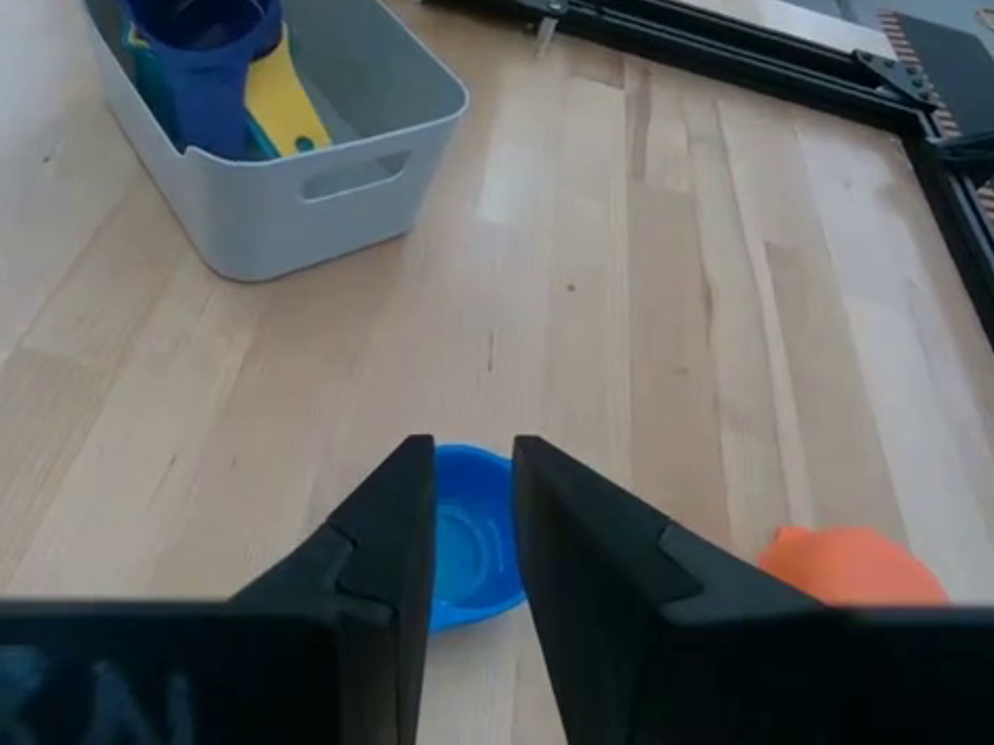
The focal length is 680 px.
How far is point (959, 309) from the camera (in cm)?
43.9
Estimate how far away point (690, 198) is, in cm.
45.1
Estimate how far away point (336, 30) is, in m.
0.388
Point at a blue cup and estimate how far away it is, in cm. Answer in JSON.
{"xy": [458, 540], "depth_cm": 26.8}
